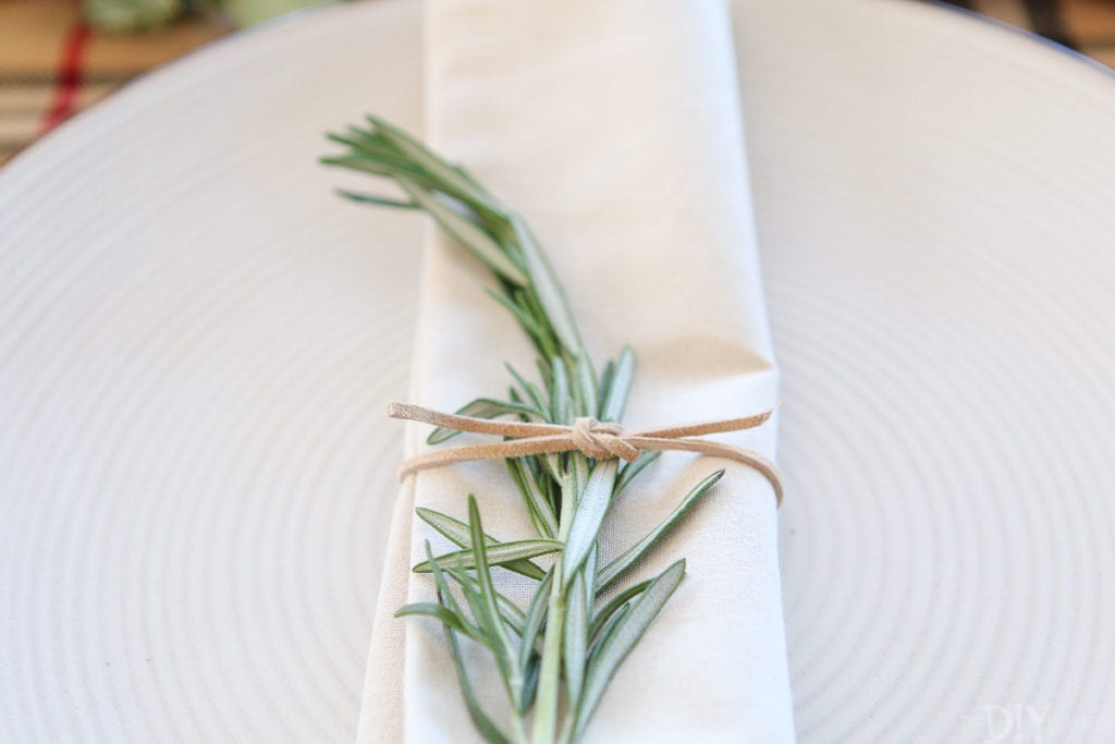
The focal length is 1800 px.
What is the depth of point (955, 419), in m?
0.38
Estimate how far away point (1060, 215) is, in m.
0.42
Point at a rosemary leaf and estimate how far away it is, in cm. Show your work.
Location: (627, 638)
Edges: (575, 728), (681, 560)
Apparent span = √((681 - 575)² + (728 - 560)²) = 199 px
True span ≈ 3.6 cm
Distance = focal length × true span / apparent span = 1800 × 3.6 / 199 = 32.6 cm
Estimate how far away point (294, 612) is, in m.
0.36
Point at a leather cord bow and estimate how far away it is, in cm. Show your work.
Location: (581, 439)
Edges: (387, 413), (775, 466)
Apparent span = √((775 - 387)² + (466 - 413)²) = 392 px
True span ≈ 7.6 cm
Distance = focal length × true span / apparent span = 1800 × 7.6 / 392 = 34.9 cm
